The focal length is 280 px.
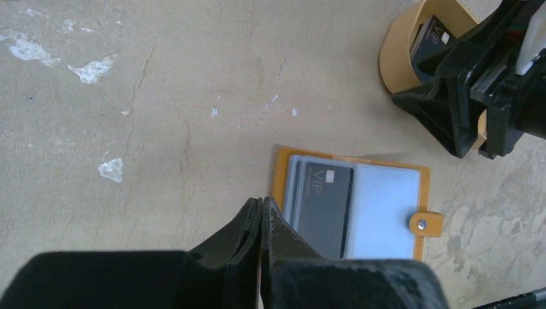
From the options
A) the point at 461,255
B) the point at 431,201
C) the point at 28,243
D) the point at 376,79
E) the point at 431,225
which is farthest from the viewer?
the point at 461,255

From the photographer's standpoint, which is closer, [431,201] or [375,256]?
[375,256]

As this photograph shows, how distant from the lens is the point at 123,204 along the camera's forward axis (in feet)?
0.651

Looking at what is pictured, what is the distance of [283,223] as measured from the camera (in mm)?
103

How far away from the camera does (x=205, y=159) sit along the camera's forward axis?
22.0 centimetres

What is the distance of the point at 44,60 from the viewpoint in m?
0.180

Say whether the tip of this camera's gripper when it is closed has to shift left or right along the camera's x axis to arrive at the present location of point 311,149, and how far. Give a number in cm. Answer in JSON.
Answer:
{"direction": "right", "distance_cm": 4.0}

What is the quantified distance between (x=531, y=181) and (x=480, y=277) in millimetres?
164

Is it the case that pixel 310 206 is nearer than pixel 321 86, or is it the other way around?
pixel 310 206

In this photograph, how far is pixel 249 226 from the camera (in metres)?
0.097

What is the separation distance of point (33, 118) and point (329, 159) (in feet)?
0.718

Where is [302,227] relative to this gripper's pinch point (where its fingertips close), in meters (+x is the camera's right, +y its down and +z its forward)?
(0.029, 0.035, 0.088)

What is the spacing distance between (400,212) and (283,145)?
12.8 cm

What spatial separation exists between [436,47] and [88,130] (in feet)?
1.070

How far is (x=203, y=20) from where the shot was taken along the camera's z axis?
0.715ft

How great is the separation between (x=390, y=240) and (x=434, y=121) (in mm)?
115

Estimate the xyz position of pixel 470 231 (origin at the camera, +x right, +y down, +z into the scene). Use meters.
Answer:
(0.245, 0.094, 0.345)

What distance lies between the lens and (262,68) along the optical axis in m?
0.237

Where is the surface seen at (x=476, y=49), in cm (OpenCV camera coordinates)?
(10.4, -5.6, 14.3)

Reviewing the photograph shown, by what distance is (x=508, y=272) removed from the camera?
1.238ft

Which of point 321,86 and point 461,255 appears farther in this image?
point 461,255

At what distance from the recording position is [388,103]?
0.291 metres

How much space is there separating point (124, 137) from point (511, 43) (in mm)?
242

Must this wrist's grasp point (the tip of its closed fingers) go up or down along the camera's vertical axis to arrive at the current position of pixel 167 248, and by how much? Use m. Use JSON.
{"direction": "down", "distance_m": 0.046}

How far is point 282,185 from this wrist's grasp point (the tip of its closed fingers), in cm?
9.1

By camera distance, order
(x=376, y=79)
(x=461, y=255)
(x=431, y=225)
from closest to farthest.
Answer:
1. (x=431, y=225)
2. (x=376, y=79)
3. (x=461, y=255)

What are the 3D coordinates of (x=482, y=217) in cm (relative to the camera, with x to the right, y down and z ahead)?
(26.6, 7.8, 35.4)
